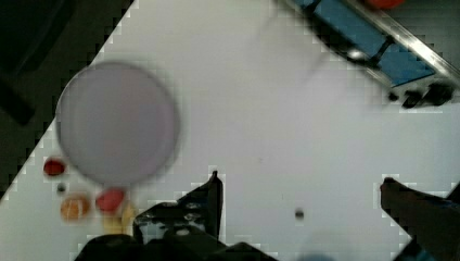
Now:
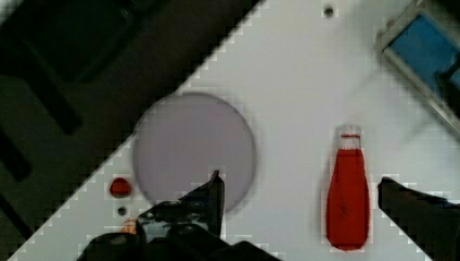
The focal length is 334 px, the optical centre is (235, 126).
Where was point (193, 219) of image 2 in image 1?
on the gripper
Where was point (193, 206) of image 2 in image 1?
on the gripper
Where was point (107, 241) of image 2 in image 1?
on the gripper
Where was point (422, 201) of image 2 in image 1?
on the gripper
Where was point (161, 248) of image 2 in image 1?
on the gripper
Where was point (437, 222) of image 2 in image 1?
on the gripper
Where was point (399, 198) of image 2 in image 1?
on the gripper
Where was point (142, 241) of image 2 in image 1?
on the gripper
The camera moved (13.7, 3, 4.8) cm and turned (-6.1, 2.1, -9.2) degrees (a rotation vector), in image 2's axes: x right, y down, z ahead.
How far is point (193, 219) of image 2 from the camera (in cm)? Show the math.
Match in image 1: it moves with the camera, so can't triangulate
Depth ≈ 11.5 cm
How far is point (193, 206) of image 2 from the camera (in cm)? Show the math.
Match in image 1: it moves with the camera, so can't triangulate
Depth ≈ 12.5 cm
